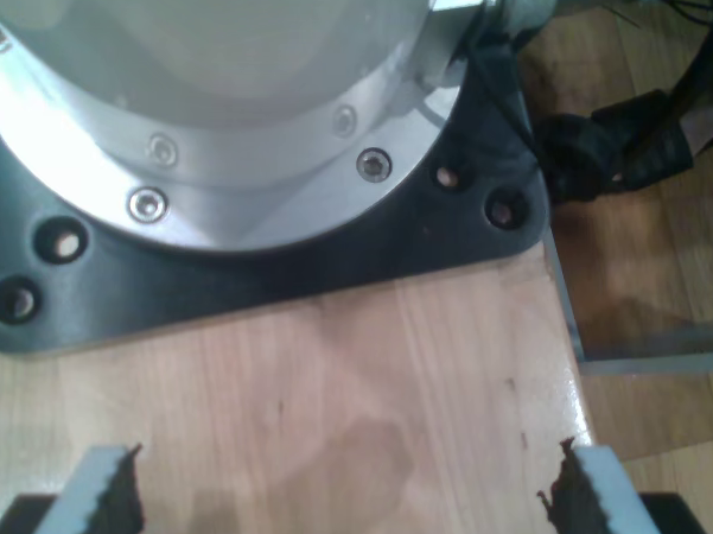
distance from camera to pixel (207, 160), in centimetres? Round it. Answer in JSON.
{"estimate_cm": 16}
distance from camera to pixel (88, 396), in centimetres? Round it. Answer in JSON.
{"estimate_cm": 18}
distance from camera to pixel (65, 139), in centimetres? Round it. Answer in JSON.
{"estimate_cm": 17}
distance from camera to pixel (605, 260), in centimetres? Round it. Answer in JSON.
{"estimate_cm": 94}
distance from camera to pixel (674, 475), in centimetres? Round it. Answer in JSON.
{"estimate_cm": 91}
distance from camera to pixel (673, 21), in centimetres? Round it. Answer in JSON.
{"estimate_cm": 108}
